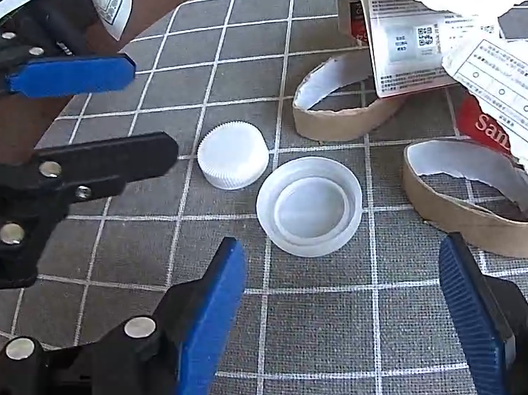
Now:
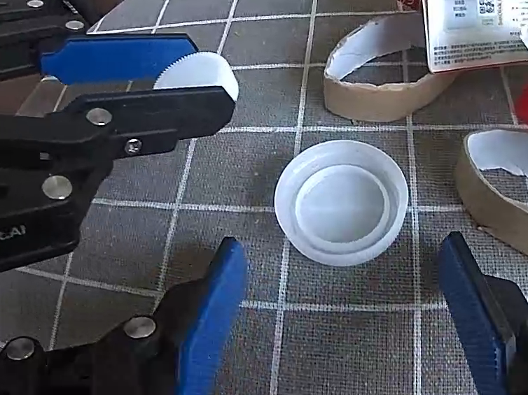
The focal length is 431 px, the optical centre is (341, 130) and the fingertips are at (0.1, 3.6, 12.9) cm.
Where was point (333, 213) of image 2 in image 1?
[304, 216]
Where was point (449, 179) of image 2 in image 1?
[399, 184]
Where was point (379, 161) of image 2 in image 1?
[340, 173]
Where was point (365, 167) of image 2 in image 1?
[329, 178]
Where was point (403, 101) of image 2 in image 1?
[359, 123]
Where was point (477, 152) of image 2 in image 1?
[416, 160]
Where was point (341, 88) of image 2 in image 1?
[307, 116]
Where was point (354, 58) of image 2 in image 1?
[318, 90]
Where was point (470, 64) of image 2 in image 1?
[414, 88]
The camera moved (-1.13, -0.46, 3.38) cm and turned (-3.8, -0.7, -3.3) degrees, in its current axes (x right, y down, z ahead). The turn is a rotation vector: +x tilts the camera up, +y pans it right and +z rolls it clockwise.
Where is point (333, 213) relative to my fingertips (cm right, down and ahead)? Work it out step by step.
Same point in image 1: (304, 216)
Lens distortion: small
With the camera's turn undone = (304, 216) rotated by (3.8, 0.7, 3.3) degrees = (306, 184)
Parallax in y = 184 − 213 = -29 px
Pixels from centre = 184 − 130 = 54 px
Depth = (focal length × move down − pixels from centre × move ahead) / parallax = (431 × (-0.46) − 54 × 3.38) / (-29) = (-198.26 − 182.52) / (-29) = -380.78 / (-29) = 13.1 cm
Right of the camera = (x − centre x) × depth / focal length = (333 − 341) × 13.1 / 431 = -0.2 cm
Down from the camera = (y − centre y) × depth / focal length = (213 − 130) × 13.1 / 431 = 2.5 cm
From the fingertips = (right, down, depth) − fingertips = (-0.2, 2.5, 13.1) − (0.1, 3.6, 12.9) = (-0.3, -1.1, 0.2) cm
Between the fingers? maybe
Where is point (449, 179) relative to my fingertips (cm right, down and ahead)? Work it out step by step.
Same point in image 1: (399, 184)
Lens distortion: small
With the camera's turn undone = (399, 184) rotated by (3.8, 0.7, 3.3) degrees = (402, 159)
Parallax in x = 402 − 449 = -47 px
Pixels from centre = 402 − 341 = 61 px
Depth = (focal length × move right − pixels from centre × move ahead) / parallax = (431 × (-1.13) − 61 × 3.38) / (-47) = (-487.03 − 206.18) / (-47) = -693.21 / (-47) = 14.7 cm
Right of the camera = (x − centre x) × depth / focal length = (449 − 341) × 14.7 / 431 = 3.7 cm
Down from the camera = (y − centre y) × depth / focal length = (179 − 130) × 14.7 / 431 = 1.7 cm
From the fingertips = (right, down, depth) − fingertips = (3.7, 1.7, 14.7) − (0.1, 3.6, 12.9) = (3.6, -1.9, 1.8) cm
Between the fingers? no
